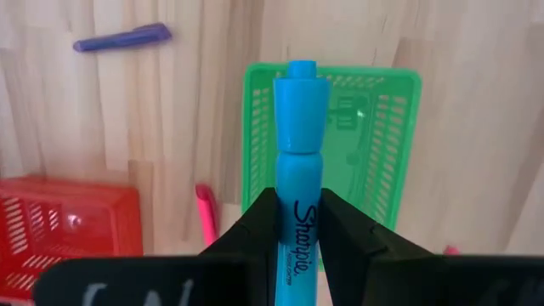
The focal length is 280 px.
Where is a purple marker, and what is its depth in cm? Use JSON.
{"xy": [121, 38], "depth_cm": 22.9}
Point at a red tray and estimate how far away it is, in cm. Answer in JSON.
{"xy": [69, 216], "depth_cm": 28.7}
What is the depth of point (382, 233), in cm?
6.9
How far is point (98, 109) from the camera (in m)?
0.255
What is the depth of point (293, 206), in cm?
9.0
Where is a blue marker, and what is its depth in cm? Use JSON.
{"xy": [297, 171], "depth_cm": 8.8}
